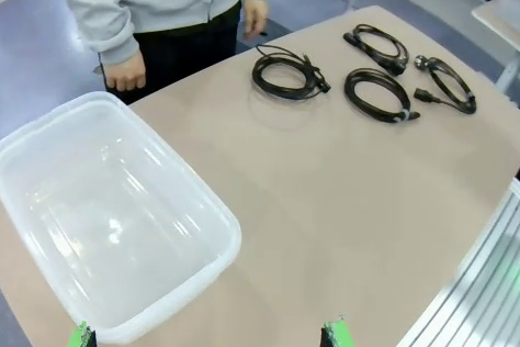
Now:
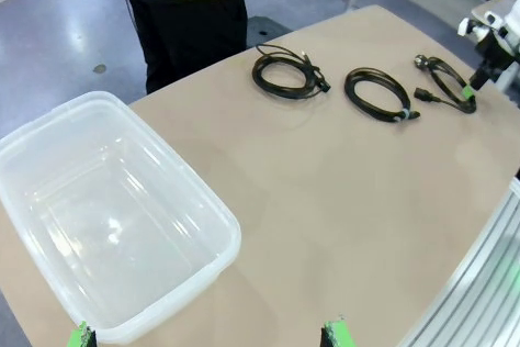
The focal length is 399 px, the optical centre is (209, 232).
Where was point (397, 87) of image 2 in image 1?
[397, 87]
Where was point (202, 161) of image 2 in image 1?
[202, 162]
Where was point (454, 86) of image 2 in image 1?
[454, 86]
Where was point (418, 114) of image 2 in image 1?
[418, 115]
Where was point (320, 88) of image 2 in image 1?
[320, 89]
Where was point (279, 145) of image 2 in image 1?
[279, 146]
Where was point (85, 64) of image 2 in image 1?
[84, 64]
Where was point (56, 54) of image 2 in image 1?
[56, 54]
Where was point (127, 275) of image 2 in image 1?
[128, 275]
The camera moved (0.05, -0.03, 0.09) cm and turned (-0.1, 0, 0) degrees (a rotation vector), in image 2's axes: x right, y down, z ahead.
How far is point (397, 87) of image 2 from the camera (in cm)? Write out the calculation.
Match in image 1: (397, 87)
Lens distortion: too large to triangulate
Estimated depth ≈ 75.9 cm
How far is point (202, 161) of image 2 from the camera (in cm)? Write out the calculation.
Match in image 1: (202, 162)
Lens distortion: small
With the camera's turn undone = (202, 162) rotated by (0.1, 0, 0) degrees = (202, 161)
Shift in x = 202 − 202 = 0 px, too small to triangulate
Estimated depth ≈ 63.7 cm
